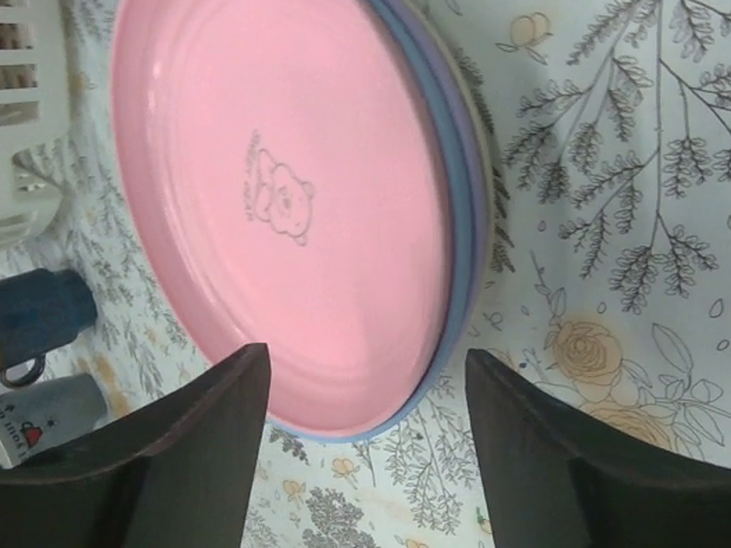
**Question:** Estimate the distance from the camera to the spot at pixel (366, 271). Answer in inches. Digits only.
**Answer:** 8.6

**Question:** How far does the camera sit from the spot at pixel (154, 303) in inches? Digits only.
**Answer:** 15.1

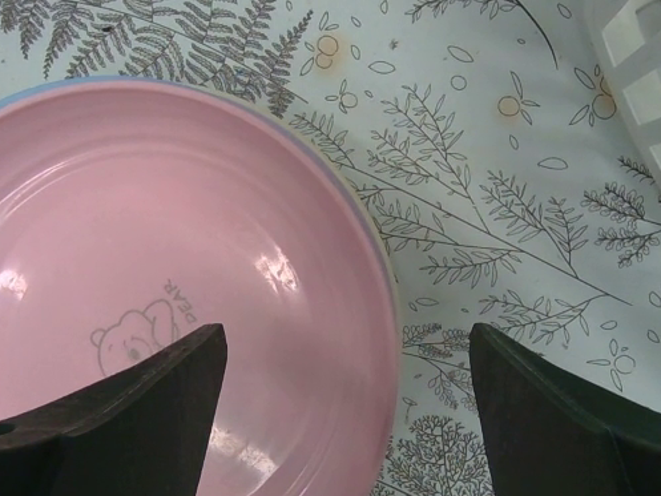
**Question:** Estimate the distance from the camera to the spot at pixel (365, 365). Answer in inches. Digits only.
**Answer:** 7.2

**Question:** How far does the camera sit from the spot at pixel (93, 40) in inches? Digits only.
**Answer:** 9.3

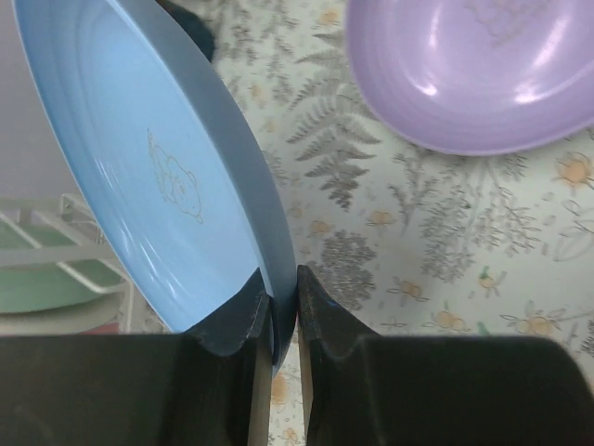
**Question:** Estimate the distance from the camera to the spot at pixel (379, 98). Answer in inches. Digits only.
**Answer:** 9.9

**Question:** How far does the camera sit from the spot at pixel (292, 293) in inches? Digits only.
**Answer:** 4.8

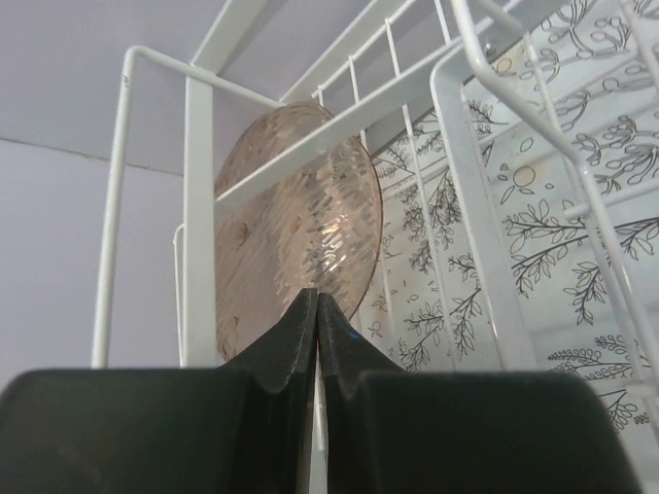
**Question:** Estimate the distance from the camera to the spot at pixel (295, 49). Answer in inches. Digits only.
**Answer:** 8.2

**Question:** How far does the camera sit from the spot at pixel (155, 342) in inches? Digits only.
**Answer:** 9.4

